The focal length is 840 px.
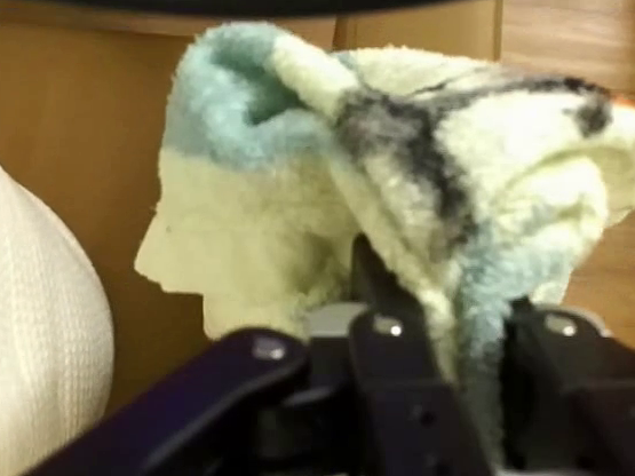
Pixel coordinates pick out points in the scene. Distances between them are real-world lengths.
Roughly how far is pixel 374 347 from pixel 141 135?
0.644 metres

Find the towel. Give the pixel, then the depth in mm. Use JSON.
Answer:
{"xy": [252, 231], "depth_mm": 167}

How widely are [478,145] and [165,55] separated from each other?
661 millimetres

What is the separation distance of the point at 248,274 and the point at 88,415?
45.6 cm

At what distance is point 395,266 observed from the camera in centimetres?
14.5

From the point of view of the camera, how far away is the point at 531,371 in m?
0.131

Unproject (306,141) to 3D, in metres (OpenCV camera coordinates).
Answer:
(-0.002, -0.018, 0.154)

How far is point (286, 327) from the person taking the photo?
6.57 inches

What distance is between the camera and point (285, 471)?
12.3 centimetres

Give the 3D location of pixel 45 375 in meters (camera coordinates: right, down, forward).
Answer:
(-0.171, 0.086, 0.521)

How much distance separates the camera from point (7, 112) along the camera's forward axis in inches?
28.44

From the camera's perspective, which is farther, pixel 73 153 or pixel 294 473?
pixel 73 153

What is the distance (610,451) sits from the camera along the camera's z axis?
9.7 cm

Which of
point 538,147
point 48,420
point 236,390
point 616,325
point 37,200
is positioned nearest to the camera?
point 236,390

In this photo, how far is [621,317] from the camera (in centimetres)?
122.9

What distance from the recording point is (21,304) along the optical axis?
49.9 centimetres

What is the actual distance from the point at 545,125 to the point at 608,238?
1165 mm

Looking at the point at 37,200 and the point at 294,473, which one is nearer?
the point at 294,473
